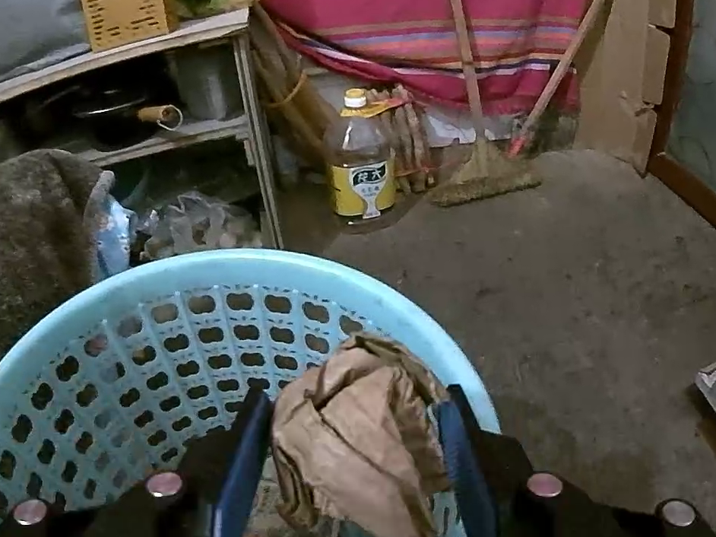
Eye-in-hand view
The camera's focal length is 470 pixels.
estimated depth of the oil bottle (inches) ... 41.0
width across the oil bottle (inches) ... 5.6
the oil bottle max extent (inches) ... 12.2
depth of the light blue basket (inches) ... 10.8
